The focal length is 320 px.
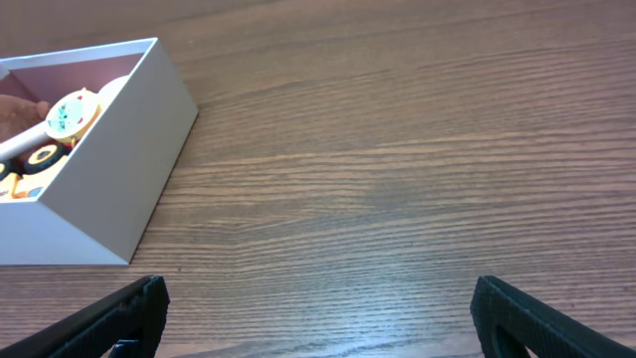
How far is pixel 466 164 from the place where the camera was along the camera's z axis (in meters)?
0.266

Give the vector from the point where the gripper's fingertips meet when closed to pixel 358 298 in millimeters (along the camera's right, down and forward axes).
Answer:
(29, 45, 117)

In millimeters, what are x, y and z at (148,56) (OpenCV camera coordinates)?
(-152, -111, 293)

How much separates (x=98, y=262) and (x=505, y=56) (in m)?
0.442

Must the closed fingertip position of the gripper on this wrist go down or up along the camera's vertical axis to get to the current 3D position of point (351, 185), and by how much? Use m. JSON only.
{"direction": "up", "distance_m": 0.028}

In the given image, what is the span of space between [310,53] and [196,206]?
0.830ft

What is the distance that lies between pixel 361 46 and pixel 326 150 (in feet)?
0.610

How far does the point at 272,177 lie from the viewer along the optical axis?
294 millimetres

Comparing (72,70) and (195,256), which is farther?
(72,70)

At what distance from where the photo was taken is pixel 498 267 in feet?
0.686

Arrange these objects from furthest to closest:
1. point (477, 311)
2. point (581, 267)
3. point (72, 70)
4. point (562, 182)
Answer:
point (72, 70) > point (562, 182) > point (581, 267) > point (477, 311)

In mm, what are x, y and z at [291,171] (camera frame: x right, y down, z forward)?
(-21, -6, 295)

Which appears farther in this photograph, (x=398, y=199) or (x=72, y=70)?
(x=72, y=70)

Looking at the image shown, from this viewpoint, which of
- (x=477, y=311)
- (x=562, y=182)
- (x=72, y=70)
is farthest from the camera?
(x=72, y=70)

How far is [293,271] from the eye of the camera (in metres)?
0.232

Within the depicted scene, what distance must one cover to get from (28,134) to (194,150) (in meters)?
0.135

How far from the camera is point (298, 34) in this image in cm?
46.1

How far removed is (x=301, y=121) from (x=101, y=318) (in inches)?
11.16

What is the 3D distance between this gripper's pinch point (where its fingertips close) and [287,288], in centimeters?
13.8

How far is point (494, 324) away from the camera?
8.3 cm

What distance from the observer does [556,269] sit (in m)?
0.202

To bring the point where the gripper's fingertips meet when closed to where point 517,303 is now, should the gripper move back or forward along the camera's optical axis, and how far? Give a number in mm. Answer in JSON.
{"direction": "back", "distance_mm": 22}

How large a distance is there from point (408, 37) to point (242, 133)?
0.802 ft

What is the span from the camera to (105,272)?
0.259 m

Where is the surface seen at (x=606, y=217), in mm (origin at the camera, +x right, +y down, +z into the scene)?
(199, 27, 218)

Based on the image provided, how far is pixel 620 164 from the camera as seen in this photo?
9.50 inches

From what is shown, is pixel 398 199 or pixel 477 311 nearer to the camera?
pixel 477 311
